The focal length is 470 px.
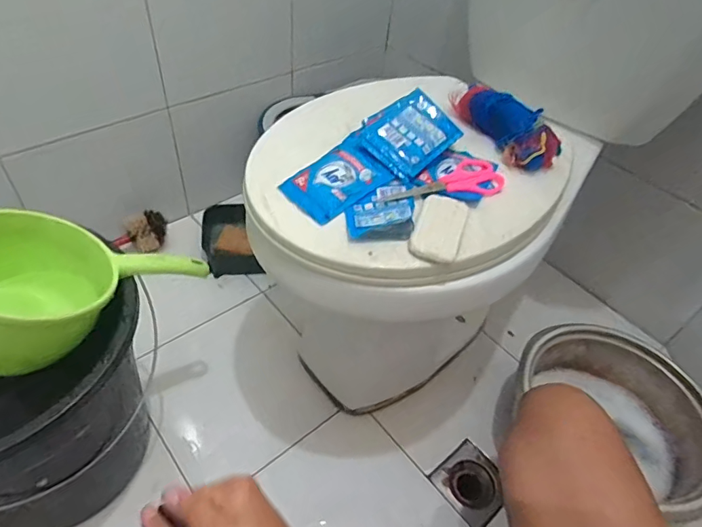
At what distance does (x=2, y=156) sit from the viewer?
2.567 feet

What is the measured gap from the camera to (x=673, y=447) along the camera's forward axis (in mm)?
794

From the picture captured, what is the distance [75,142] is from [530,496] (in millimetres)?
931

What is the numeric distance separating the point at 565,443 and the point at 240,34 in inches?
40.84

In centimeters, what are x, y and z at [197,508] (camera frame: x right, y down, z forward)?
(-12.1, 19.2, 36.8)

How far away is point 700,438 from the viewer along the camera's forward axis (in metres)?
0.761

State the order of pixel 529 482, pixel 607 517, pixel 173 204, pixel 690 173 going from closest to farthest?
pixel 607 517
pixel 529 482
pixel 690 173
pixel 173 204

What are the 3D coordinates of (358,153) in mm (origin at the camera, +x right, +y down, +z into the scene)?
(8, -127, 547)

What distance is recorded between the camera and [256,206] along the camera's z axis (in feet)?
1.677

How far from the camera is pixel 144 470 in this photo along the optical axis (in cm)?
73.3

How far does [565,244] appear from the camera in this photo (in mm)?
1085

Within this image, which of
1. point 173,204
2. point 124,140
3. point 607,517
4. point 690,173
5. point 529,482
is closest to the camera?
point 607,517

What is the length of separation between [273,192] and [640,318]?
0.912 m

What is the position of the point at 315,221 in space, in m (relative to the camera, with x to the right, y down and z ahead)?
(-0.038, -0.045, 0.498)

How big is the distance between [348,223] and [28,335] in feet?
1.122

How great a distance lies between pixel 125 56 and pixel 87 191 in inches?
10.58

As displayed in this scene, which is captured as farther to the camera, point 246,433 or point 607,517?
point 246,433

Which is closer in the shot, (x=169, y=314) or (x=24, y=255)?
(x=24, y=255)

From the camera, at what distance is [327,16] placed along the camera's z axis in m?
1.356

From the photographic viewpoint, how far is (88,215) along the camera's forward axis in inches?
36.79

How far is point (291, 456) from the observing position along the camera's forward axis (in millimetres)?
777

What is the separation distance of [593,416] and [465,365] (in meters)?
0.395
